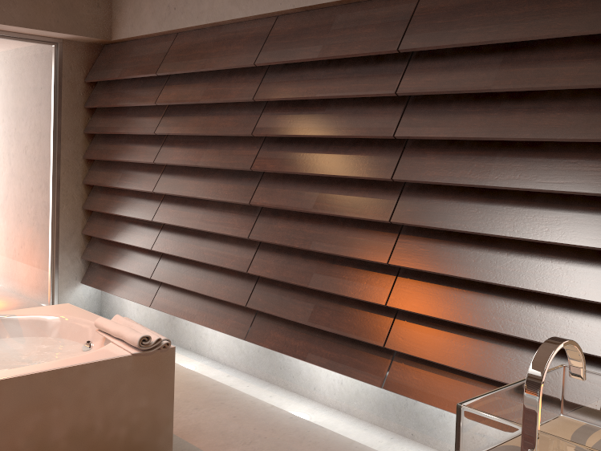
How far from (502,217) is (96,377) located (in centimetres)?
164

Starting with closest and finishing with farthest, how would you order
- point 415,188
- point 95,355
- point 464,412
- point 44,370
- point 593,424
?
point 464,412, point 593,424, point 44,370, point 95,355, point 415,188

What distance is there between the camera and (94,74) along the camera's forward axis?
203 inches

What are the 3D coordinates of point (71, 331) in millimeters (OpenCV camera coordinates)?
(-978, 454, 3049)

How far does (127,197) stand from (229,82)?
1.35 metres

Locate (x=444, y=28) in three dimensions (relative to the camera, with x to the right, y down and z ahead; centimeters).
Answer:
(61, -83, 298)

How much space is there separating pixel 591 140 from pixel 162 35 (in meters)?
3.11

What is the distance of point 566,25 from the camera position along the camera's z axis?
8.43ft

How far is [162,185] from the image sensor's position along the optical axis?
455 cm

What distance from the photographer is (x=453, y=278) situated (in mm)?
3066

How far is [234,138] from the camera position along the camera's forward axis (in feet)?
13.5

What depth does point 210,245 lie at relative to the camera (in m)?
4.25

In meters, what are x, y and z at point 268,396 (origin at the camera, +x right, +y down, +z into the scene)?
(-0.17, 0.92, 3.89)

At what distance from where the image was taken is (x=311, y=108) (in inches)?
142

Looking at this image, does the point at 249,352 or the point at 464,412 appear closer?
the point at 464,412

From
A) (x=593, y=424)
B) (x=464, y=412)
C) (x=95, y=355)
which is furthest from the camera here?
(x=95, y=355)

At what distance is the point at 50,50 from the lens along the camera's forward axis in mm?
5051

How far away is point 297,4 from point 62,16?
1991 mm

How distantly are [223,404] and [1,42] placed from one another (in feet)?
9.82

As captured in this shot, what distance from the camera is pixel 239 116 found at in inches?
158

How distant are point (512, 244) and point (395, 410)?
1077 millimetres

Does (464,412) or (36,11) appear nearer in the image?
(464,412)
